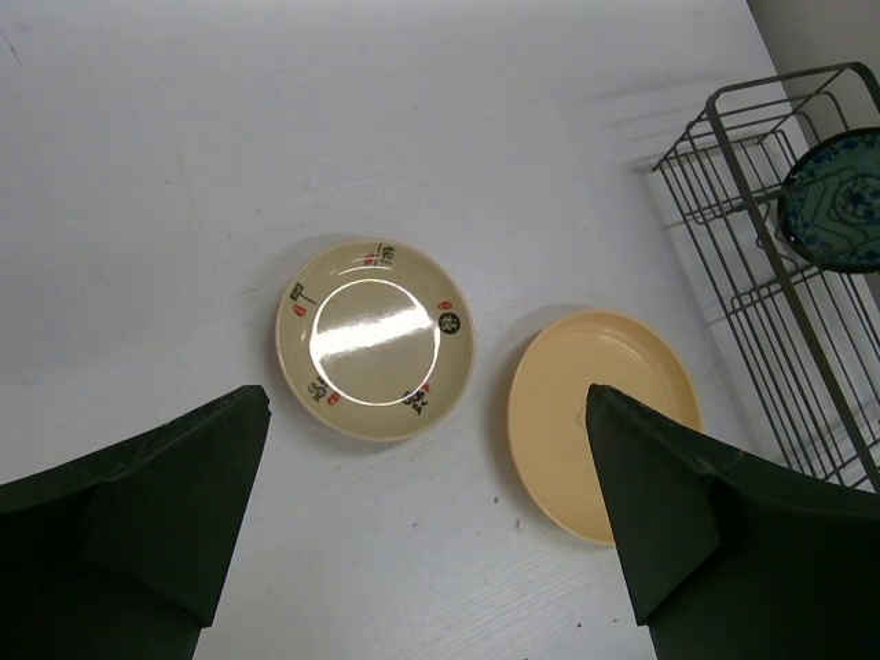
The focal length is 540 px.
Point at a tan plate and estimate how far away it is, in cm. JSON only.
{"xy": [374, 329], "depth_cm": 40.8}
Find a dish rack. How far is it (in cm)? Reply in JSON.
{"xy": [799, 319], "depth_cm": 46.6}
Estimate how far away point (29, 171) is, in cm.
35.8
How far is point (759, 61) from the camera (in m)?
0.663
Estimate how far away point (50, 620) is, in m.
0.071
